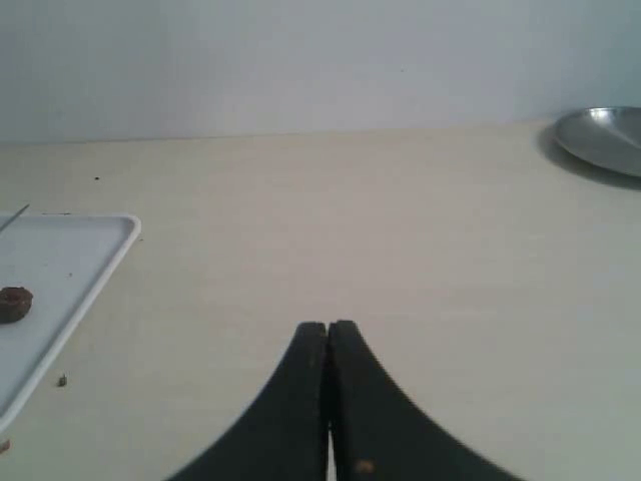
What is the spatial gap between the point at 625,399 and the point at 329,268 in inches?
8.96

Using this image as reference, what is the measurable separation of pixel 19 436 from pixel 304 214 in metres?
0.295

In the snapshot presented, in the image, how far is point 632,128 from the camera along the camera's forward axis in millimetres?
594

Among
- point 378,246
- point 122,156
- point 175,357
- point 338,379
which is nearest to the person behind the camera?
point 338,379

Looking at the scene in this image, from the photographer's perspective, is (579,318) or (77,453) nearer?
(77,453)

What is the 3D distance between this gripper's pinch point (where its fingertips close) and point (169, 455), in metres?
0.221

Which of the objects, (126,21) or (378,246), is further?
(126,21)

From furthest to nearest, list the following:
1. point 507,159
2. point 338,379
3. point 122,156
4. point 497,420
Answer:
1. point 122,156
2. point 507,159
3. point 497,420
4. point 338,379

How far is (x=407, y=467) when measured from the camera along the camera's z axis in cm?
6.2

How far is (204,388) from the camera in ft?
1.088

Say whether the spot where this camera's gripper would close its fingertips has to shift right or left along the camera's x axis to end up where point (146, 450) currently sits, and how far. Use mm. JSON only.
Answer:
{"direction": "left", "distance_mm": 104}

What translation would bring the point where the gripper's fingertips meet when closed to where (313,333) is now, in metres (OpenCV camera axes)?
(-0.003, -0.009, -0.011)

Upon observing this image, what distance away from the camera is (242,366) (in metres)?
0.345

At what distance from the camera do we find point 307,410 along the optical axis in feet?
0.260

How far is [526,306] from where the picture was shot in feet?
1.227

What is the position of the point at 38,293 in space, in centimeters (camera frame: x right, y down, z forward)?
(-23.7, 6.1, 42.2)

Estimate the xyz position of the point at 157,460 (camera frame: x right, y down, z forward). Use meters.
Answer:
(-0.094, 0.140, 0.292)

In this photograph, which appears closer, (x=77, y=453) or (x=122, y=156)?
(x=77, y=453)

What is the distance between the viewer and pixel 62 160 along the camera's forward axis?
0.643 meters

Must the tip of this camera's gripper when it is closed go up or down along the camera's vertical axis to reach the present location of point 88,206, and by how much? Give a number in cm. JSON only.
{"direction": "up", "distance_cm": 4.9}

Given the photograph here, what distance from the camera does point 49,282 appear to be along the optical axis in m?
0.433

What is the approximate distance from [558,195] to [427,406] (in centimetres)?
29.6

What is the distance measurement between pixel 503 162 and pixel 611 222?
0.144 meters

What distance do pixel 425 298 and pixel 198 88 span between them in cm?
41.8

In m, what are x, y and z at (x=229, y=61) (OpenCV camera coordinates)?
(-0.111, -0.199, 0.619)

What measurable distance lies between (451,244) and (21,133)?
60.0 centimetres

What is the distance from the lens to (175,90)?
645mm
